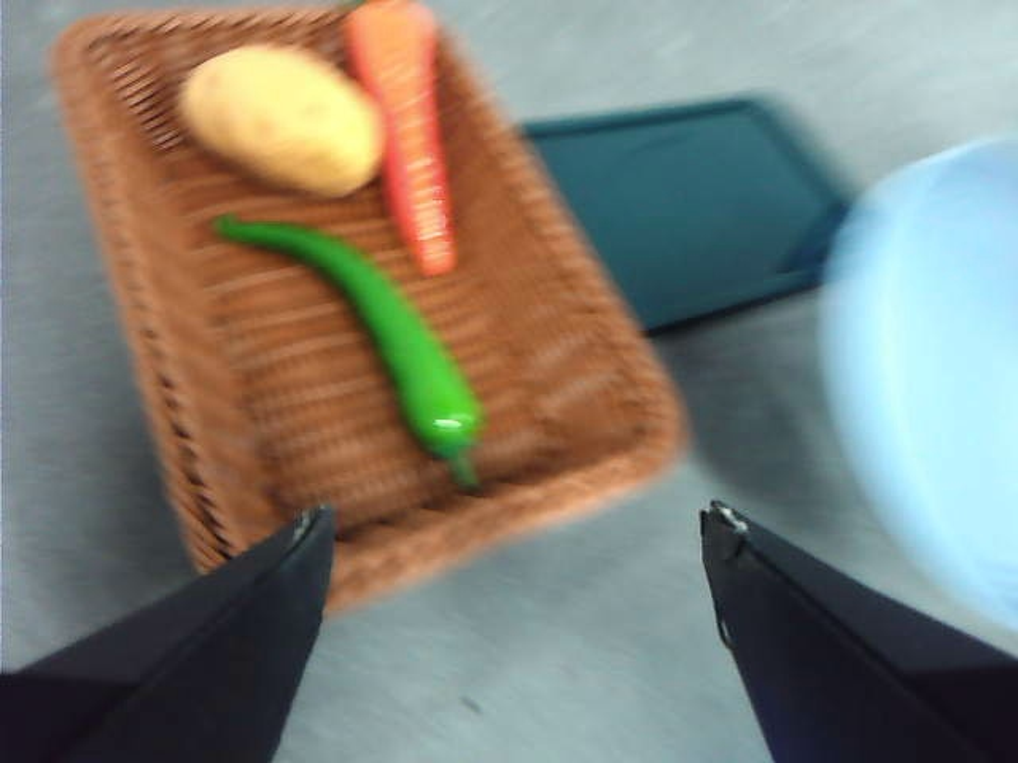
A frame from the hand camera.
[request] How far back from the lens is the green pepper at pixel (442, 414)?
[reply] Around 307 mm.
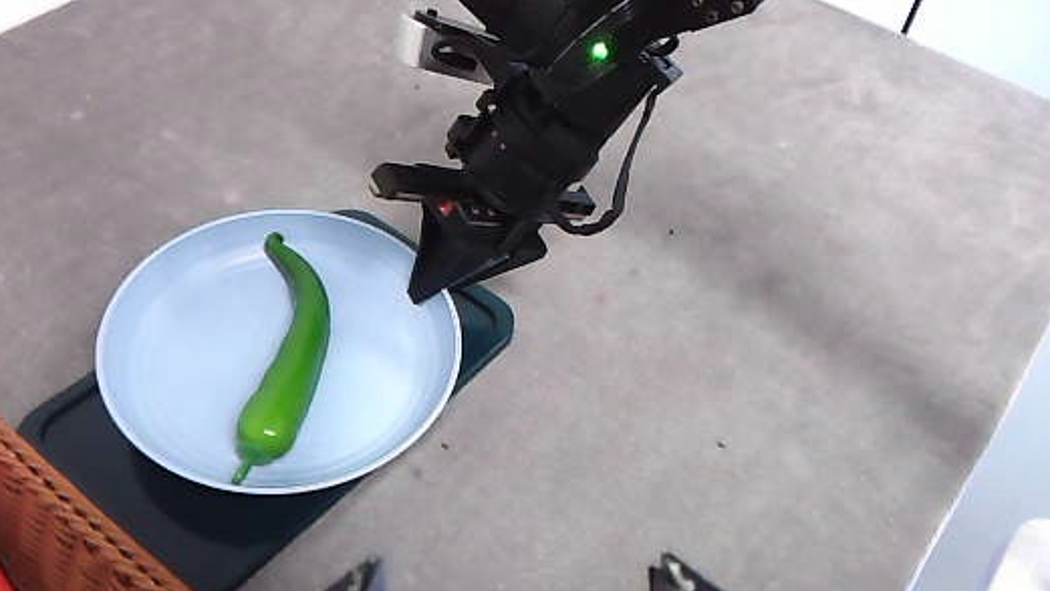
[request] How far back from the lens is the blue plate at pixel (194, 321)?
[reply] Around 570 mm.
